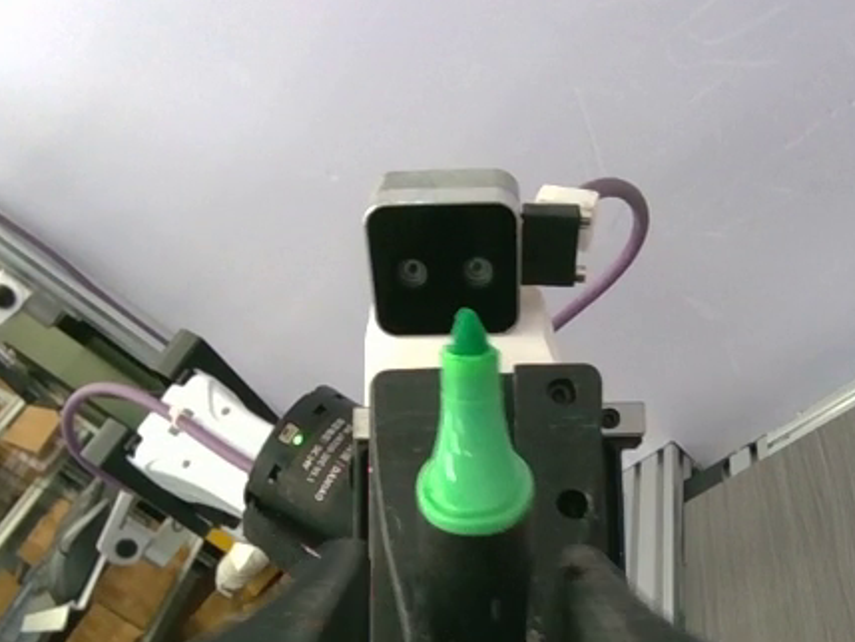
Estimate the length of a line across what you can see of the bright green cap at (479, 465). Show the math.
True size ≈ 2.4 cm
Endpoints: (465, 536), (500, 360)
Size in the image = √((500 − 465)² + (536 − 360)²) = 179 px
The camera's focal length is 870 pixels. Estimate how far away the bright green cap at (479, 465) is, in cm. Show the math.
Depth = focal length × true size ÷ size in the image = 870 × 2.4 ÷ 179 = 11.7 cm
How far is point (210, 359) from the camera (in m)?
0.490
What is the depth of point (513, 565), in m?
0.119
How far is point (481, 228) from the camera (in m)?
0.232
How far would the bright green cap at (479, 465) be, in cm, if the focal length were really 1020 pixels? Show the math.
Depth = focal length × true size ÷ size in the image = 1020 × 2.4 ÷ 179 = 13.7 cm
